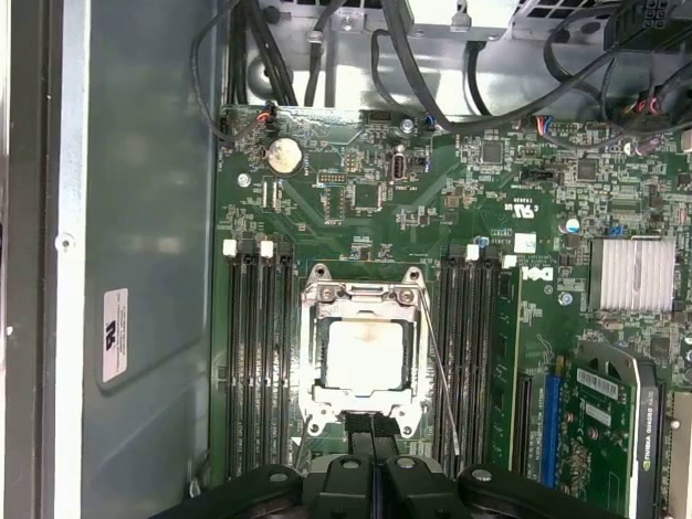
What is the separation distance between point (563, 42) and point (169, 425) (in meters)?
0.32

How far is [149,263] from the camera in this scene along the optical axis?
17.7 centimetres

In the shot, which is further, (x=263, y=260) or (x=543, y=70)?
(x=543, y=70)

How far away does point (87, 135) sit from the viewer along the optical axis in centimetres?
11.2

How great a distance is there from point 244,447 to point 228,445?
1.0 cm

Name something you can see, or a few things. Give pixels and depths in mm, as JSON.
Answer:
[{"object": "cpu", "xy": [369, 356], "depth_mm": 257}, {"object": "green board", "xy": [358, 216], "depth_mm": 264}, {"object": "white sticker", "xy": [116, 332], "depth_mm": 152}]

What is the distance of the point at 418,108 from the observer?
273 mm

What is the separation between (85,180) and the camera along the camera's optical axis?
4.39 inches

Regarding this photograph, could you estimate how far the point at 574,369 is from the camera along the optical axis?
243 mm

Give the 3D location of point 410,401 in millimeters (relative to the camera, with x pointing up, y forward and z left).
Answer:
(-85, 261, -39)

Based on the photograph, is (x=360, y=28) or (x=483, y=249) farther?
(x=360, y=28)

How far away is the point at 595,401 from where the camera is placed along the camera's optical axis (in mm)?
222

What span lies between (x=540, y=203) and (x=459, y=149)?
0.196 ft

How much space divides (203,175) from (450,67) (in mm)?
167

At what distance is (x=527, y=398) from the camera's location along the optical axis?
25.9 cm

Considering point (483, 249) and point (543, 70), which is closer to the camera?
point (483, 249)

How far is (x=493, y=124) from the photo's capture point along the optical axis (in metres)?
0.26

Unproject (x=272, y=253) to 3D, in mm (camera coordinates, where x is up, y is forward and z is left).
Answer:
(3, 246, 41)
